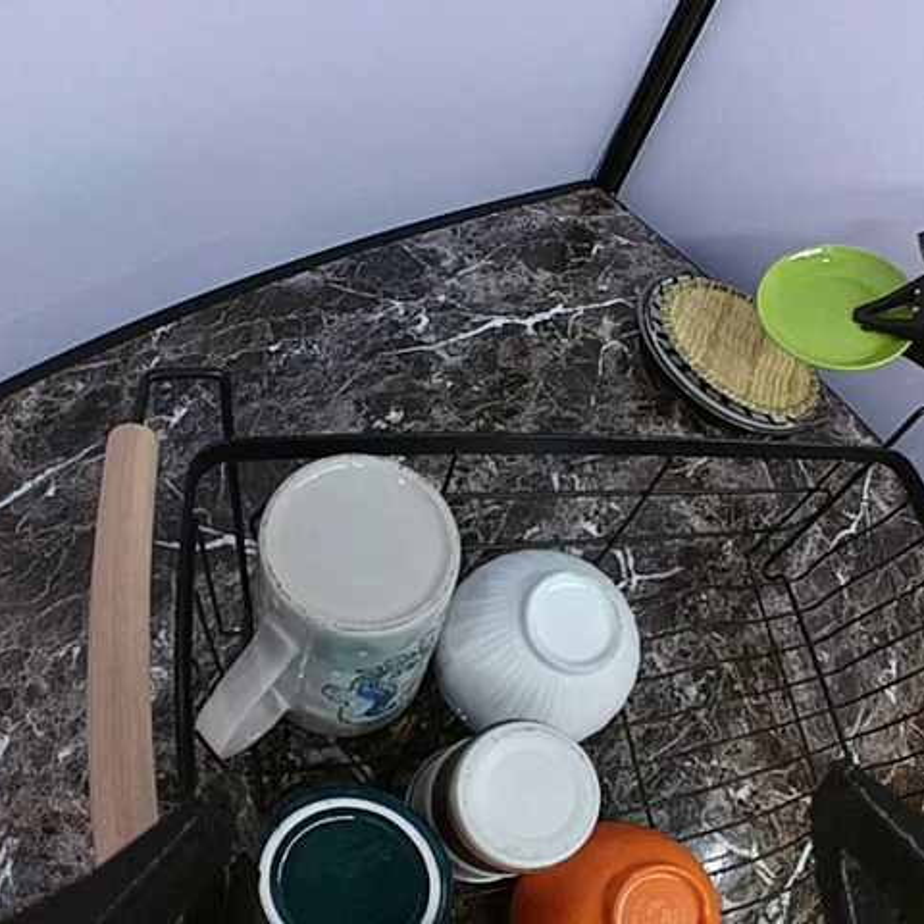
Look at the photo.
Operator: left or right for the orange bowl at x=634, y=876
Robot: Right.
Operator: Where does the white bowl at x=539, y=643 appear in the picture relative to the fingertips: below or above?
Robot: Above.
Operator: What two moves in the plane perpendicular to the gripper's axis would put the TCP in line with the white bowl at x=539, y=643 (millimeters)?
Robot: 6 mm right and 120 mm down.
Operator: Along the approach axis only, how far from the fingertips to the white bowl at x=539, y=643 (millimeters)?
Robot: About 189 mm.
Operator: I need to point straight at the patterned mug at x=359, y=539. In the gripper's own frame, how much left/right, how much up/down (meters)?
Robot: 0.061 m left and 0.032 m down.
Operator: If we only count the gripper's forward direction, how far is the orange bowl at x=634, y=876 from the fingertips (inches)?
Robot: About 4.0 in.
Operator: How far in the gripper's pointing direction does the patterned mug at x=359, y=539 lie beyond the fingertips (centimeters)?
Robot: About 13.8 cm.
